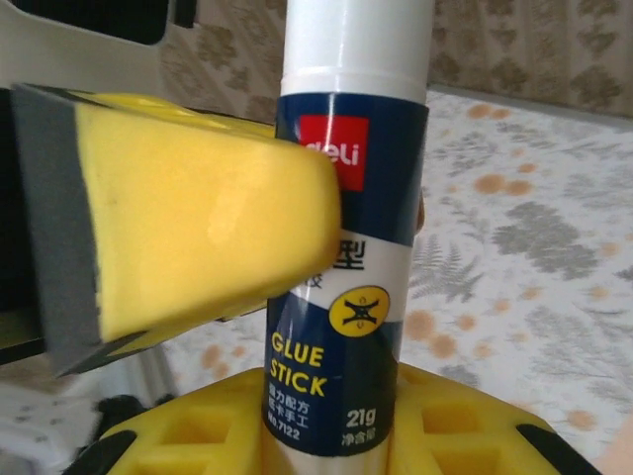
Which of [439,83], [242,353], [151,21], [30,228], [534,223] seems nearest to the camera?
[30,228]

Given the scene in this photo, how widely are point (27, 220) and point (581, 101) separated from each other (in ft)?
2.321

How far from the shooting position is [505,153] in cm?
58.1

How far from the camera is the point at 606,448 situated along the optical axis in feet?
1.065

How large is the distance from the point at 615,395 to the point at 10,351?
1.442 feet

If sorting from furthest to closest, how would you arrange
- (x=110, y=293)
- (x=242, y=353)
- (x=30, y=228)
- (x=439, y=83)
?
(x=439, y=83)
(x=242, y=353)
(x=30, y=228)
(x=110, y=293)

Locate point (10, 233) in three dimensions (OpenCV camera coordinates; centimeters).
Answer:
(-7.0, -0.1, 8.7)

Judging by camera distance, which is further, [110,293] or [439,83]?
[439,83]

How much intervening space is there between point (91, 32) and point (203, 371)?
0.568 metres

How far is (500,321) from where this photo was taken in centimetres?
43.1

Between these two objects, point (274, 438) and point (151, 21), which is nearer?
point (274, 438)

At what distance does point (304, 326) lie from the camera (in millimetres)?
60

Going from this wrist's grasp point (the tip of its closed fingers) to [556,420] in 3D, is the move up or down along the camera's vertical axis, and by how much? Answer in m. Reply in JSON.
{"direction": "down", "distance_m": 0.133}

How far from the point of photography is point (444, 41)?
0.718 metres

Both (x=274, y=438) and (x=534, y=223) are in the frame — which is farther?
(x=534, y=223)

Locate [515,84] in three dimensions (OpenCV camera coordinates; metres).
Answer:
(0.338, -0.262, 0.659)

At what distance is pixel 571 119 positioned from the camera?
1.863 ft

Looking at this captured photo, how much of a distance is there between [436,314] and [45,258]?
455 millimetres

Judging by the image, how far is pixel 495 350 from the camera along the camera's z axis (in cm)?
41.5

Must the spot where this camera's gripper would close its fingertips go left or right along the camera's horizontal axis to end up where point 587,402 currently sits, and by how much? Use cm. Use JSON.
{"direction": "right", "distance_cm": 24.5}

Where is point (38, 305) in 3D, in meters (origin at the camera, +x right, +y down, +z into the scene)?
(-0.072, 0.018, 0.098)

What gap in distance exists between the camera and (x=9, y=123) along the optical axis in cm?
8.6

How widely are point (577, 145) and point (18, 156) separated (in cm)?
62.4

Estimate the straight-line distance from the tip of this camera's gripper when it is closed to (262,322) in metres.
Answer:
0.524

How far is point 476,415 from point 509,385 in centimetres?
37.9

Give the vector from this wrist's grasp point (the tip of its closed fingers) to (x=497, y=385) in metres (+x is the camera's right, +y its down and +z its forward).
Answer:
(0.181, 0.117, 0.300)

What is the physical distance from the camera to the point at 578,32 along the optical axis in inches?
20.31
